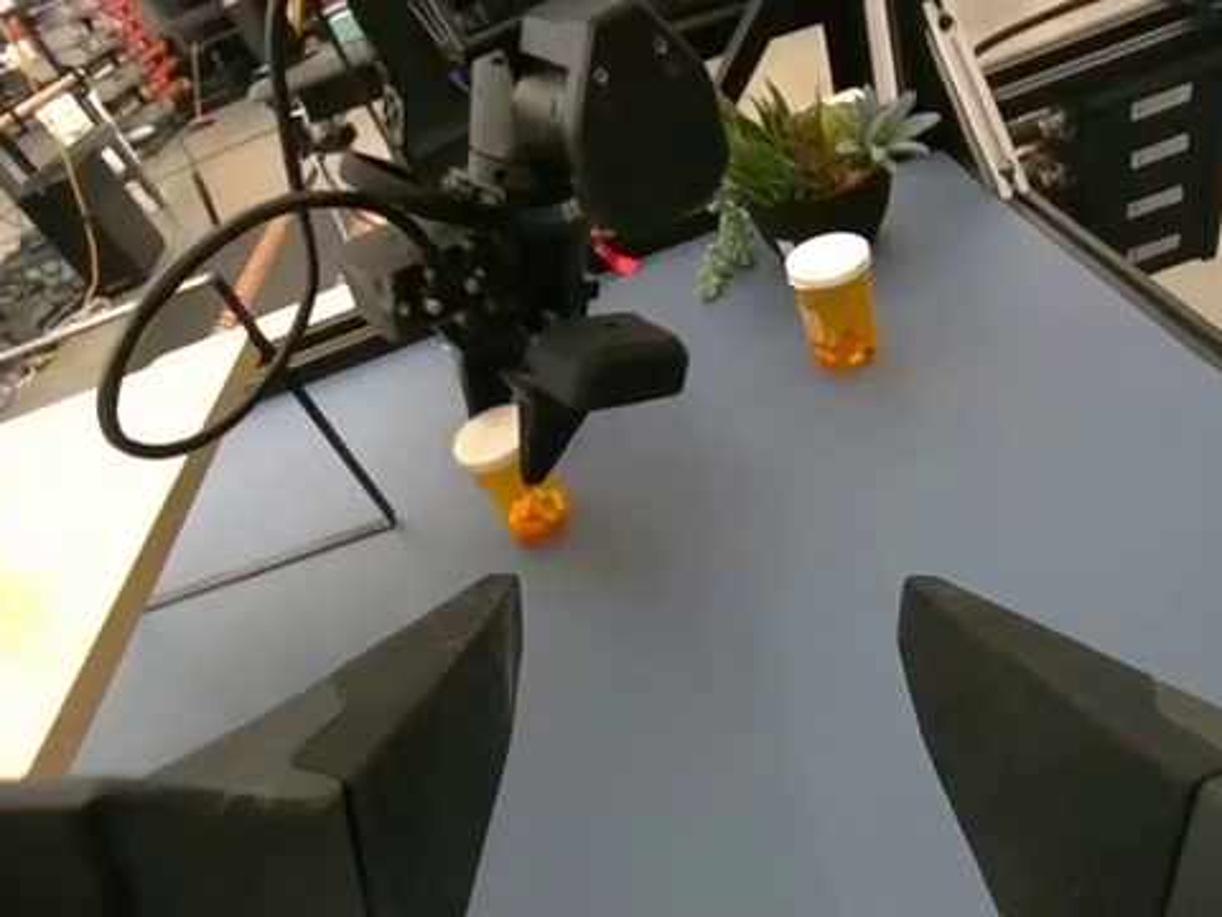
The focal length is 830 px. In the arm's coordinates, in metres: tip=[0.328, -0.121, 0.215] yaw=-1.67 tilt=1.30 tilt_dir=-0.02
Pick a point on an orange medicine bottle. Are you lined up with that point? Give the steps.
Orange medicine bottle: at (510, 480)
Where the gripper would land, going straight down: below the image
Gap right in the image ≈ -0.125 m
Gap up in the image ≈ 0.264 m
Image right, in the arm's axes = (cos(yaw), sin(yaw)) = (cos(-1.67), sin(-1.67)) = (-0.099, -0.995)
Image up, in the arm's axes = (-sin(yaw), cos(yaw)) = (0.995, -0.099)
Move = gap right × image right + gap up × image up = -0.125 × (-0.099, -0.995) + 0.264 × (0.995, -0.099) = (0.275, 0.098) m
New position = tip + move = (0.328, -0.121) + (0.275, 0.098) = (0.603, -0.023) m
Length of the move = √(0.275² + 0.098²) = 0.292 m
Lined up (within 0.02 m)? 0.292 ≥ 0.02, so no
